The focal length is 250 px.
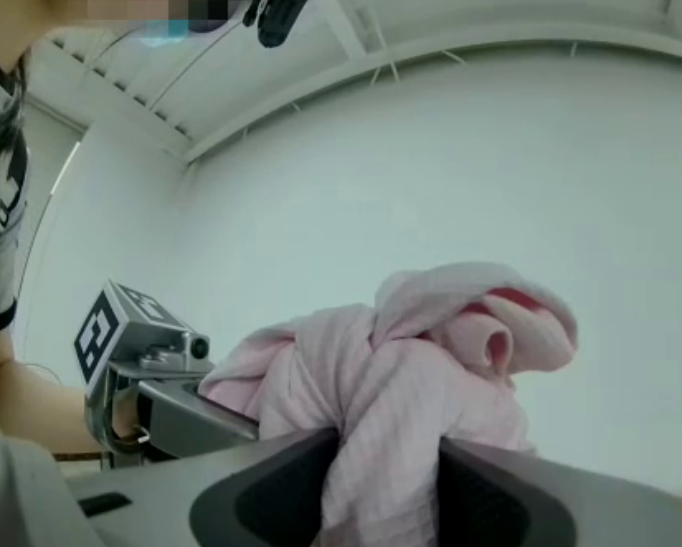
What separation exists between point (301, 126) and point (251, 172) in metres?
0.444

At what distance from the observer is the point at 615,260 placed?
1.650 ft

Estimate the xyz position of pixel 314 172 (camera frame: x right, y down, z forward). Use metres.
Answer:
(-0.150, -0.539, 1.340)

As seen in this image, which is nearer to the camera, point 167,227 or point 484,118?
point 484,118

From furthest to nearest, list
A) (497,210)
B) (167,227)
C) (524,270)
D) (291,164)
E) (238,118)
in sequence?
(167,227)
(238,118)
(291,164)
(497,210)
(524,270)

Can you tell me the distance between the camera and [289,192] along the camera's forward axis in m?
1.383

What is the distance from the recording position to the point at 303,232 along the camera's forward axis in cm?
122.3

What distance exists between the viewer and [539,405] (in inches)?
19.42

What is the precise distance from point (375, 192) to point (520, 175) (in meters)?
0.595

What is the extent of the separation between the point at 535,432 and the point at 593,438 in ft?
0.573

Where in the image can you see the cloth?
[380,496]

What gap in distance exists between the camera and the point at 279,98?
158.6cm

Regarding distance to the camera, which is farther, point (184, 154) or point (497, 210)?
point (184, 154)

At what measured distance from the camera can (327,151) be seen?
1.354 m

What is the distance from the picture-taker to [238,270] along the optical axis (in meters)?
1.383

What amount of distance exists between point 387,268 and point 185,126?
95.65 inches

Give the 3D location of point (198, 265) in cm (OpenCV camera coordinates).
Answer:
(-95.1, -7.2, 163.3)

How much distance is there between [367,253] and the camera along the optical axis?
3.276 ft
